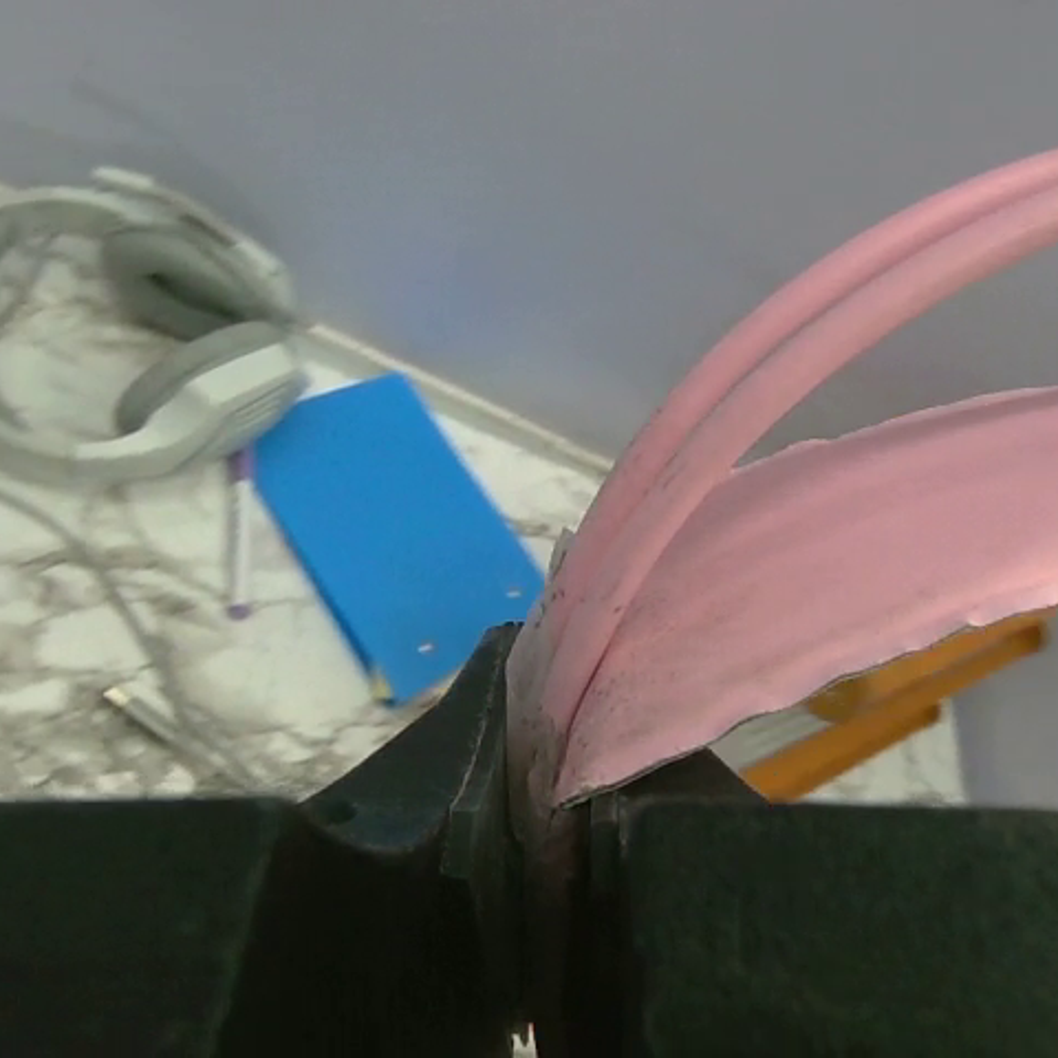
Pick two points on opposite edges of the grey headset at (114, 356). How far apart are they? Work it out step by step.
Real size ≈ 18.5 cm
Edges: (64, 187), (150, 477)
Apparent size = sqrt((150 - 64)^2 + (477 - 187)^2) = 302 px
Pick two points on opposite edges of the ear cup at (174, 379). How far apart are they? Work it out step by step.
Real size ≈ 10.2 cm
Edges: (115, 414), (267, 325)
Apparent size = sqrt((267 - 115)^2 + (414 - 325)^2) = 176 px
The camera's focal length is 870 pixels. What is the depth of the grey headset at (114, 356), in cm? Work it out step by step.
Depth = focal length * real size / apparent size = 870 * 18.5 / 302 = 53.3 cm
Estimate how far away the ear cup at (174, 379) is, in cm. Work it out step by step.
Depth = focal length * real size / apparent size = 870 * 10.2 / 176 = 50.4 cm
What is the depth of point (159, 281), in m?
0.55
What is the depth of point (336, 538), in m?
0.60
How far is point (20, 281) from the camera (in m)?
0.55
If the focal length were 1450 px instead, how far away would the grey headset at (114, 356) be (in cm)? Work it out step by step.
Depth = focal length * real size / apparent size = 1450 * 18.5 / 302 = 88.8 cm
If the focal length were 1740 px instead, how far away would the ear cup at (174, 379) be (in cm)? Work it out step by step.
Depth = focal length * real size / apparent size = 1740 * 10.2 / 176 = 100.8 cm
